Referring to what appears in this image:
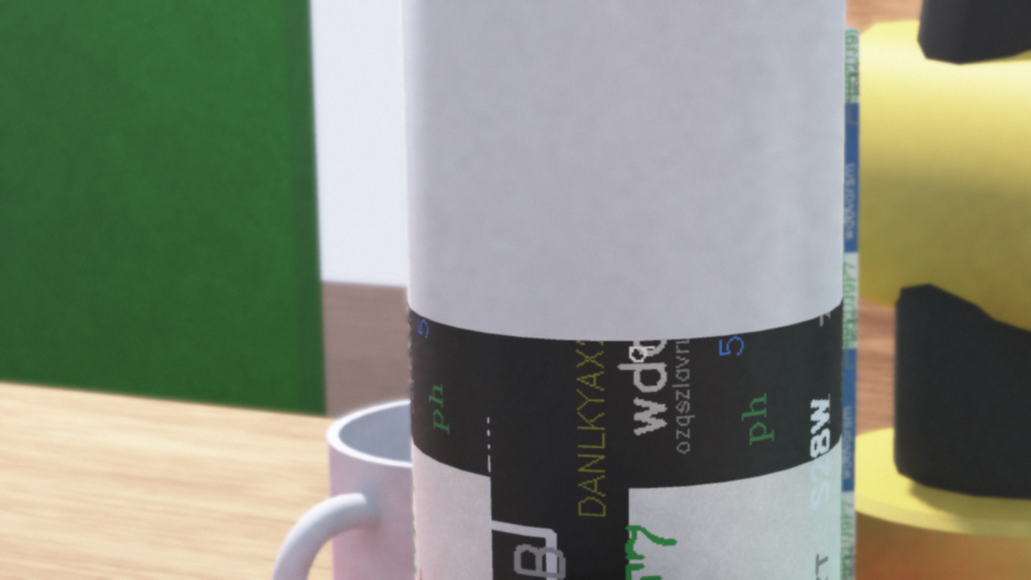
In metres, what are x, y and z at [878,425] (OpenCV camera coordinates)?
(0.449, 0.168, 2.538)

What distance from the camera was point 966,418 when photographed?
2.246 ft

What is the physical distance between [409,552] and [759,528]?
8.17 inches

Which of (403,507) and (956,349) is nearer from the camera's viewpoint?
(403,507)

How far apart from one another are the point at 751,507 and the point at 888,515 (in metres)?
0.305

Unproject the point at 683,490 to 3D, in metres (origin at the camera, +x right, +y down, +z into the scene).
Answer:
(0.031, 0.037, 0.380)

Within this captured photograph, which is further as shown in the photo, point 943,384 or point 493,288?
point 943,384

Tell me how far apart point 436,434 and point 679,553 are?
0.053m

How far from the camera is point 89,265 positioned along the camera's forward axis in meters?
3.040

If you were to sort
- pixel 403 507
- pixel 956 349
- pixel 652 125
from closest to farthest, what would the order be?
pixel 652 125
pixel 403 507
pixel 956 349

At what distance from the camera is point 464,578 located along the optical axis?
398 millimetres

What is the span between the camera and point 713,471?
38.1cm

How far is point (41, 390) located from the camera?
3.360 ft

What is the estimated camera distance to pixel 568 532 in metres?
0.382

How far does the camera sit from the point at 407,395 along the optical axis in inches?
179.64

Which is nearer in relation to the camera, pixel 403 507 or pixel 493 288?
pixel 493 288

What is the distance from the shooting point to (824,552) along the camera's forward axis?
1.325ft

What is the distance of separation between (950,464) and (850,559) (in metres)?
0.088

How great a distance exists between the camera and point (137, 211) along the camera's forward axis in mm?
2983

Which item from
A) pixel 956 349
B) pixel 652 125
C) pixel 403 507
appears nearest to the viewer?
pixel 652 125

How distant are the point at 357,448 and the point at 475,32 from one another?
27.8 centimetres

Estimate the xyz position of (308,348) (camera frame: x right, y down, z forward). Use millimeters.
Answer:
(-295, 83, 2925)

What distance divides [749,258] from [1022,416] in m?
0.329
